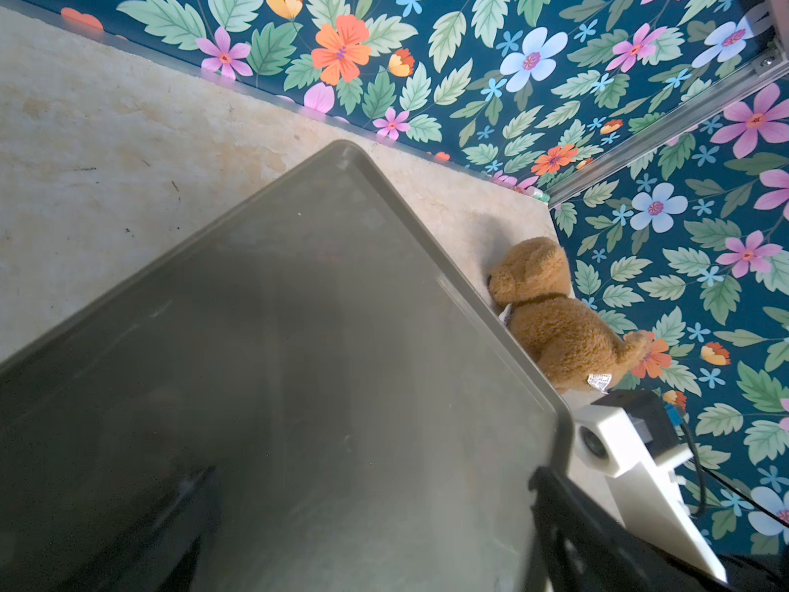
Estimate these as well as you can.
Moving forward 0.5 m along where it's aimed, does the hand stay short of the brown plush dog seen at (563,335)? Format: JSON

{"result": false}

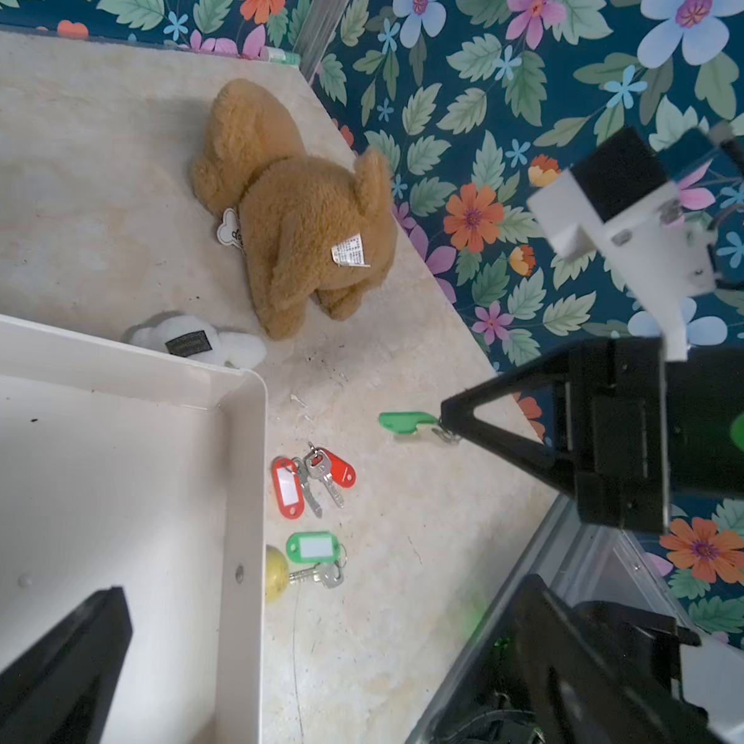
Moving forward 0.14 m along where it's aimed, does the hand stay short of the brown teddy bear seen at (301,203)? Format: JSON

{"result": true}

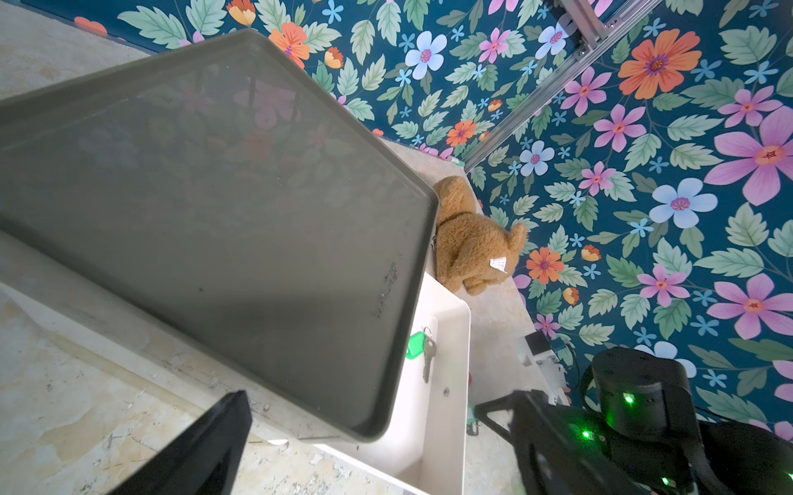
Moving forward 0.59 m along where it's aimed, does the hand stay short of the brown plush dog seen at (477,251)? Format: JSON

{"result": false}

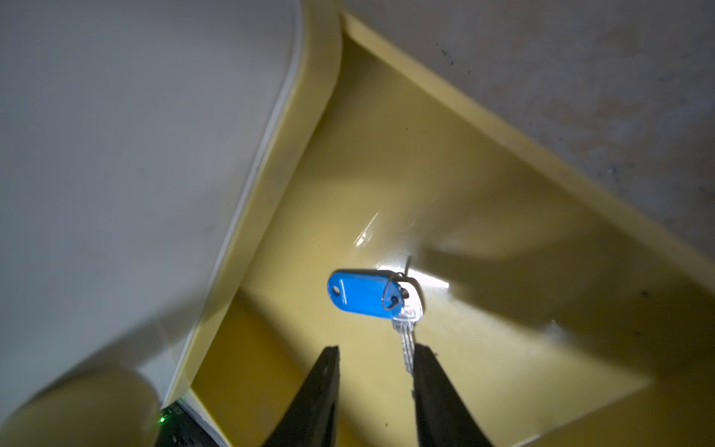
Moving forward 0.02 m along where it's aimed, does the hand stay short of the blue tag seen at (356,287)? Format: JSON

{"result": true}

